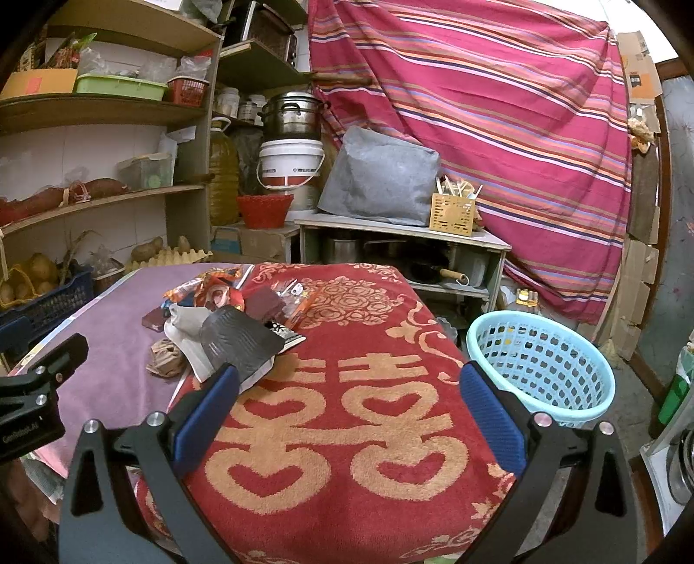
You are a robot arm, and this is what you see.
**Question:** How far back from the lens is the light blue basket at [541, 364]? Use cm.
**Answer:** 38 cm

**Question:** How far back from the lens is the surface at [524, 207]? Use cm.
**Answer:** 102 cm

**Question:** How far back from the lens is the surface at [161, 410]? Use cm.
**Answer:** 20 cm

